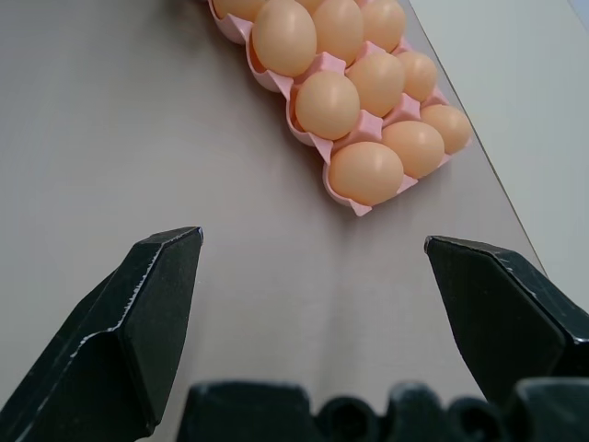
**What is the true 3D distance from the point at (532, 301) to the point at (249, 33)?
A) 17 inches
B) 8 inches**
B)

**Let me check the distance from the point at (402, 127) to the point at (259, 40).
A) 2 inches
B) 4 inches**
B)

**What's the camera's distance to the point at (237, 22)?
A) 5 inches
B) 2 inches
C) 1 inch
D) 8 inches**
D)

